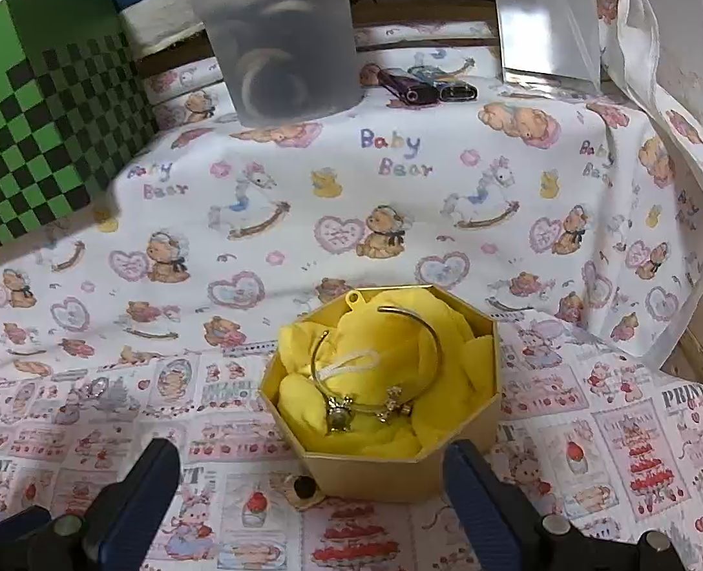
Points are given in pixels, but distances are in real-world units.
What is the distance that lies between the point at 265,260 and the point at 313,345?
0.195 ft

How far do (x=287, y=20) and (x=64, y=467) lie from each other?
12.15 inches

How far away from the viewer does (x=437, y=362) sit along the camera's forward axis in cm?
20.0

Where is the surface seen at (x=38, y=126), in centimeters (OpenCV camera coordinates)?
(-15.1, -8.7, 14.1)

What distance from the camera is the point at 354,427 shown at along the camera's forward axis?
0.195m

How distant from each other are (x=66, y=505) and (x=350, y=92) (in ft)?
1.014

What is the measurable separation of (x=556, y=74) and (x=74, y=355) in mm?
427

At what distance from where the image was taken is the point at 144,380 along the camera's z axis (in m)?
0.256

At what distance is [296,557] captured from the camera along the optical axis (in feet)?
0.496

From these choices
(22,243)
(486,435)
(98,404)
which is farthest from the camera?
(98,404)

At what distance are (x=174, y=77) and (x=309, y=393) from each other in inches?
9.96

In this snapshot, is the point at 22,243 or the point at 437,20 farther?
the point at 437,20

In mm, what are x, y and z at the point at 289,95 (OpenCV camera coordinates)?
(-31, -104, 196)

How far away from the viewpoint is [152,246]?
0.707 ft

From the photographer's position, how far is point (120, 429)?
0.732 feet

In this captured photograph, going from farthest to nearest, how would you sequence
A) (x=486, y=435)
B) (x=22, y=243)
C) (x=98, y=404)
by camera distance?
(x=98, y=404) > (x=22, y=243) > (x=486, y=435)

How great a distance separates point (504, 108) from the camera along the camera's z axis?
18.9 cm

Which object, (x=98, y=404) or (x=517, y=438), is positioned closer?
(x=517, y=438)

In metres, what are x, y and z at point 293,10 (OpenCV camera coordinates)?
(-0.025, -0.142, 0.166)

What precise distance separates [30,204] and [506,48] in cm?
31.1

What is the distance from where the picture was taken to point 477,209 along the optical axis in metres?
0.215

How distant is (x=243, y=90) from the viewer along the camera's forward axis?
197 mm

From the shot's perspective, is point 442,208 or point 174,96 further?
point 174,96
